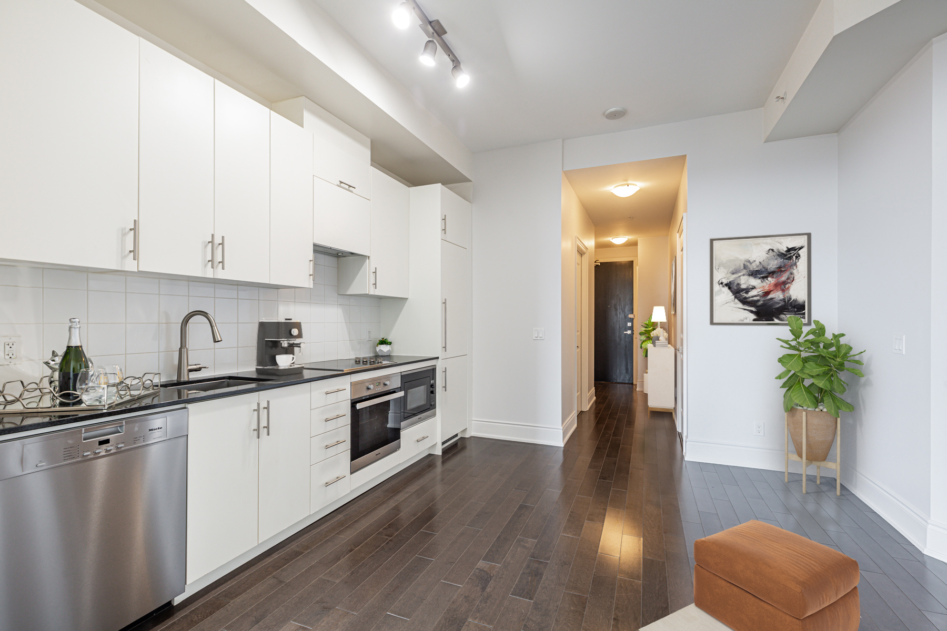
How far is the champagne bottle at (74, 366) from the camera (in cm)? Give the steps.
Edges: (79, 320), (60, 405)
Real size ~ 33.4 cm
Apparent size = sqrt((79 - 60)**2 + (405 - 320)**2) = 87 px
Focal length ~ 430 px
Depth = focal length * real size / apparent size = 430 * 33.4 / 87 = 165.1 cm
